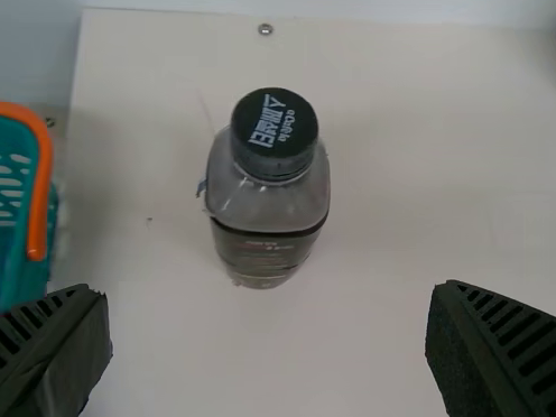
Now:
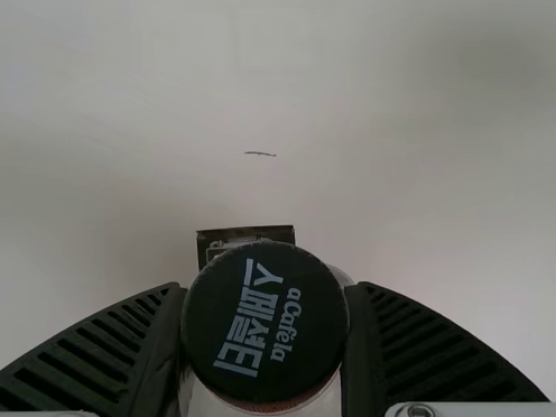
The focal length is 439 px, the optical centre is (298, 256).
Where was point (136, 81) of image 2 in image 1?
[414, 252]
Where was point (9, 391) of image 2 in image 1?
on the gripper
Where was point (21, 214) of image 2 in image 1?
[326, 379]
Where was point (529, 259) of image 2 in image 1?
out of view
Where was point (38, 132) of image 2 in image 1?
[336, 299]
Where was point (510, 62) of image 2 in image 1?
out of view
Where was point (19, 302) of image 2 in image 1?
out of view
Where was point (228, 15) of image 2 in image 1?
[484, 191]
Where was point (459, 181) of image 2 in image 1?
out of view
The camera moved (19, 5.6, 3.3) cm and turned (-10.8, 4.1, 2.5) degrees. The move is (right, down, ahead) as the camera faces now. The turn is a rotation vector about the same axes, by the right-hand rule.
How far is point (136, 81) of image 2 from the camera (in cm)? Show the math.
Same point in image 1: (414, 252)
Lens distortion: small
Corrected for the turn = (414, 252) rotated by (10.8, -4.1, -2.5) degrees = (381, 164)
Parallax in x = 381 - 136 = 245 px
Pixels from centre = 381 - 298 = 83 px
Depth = (focal length * move right - pixels from centre * move ahead) / parallax = (439 * 19 - 83 * 3.3) / 245 = (8341 - 273.9) / 245 = 8067.1 / 245 = 32.9 cm
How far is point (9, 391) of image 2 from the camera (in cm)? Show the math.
Same point in image 1: it moves with the camera, so can't triangulate
Depth ≈ 7.8 cm
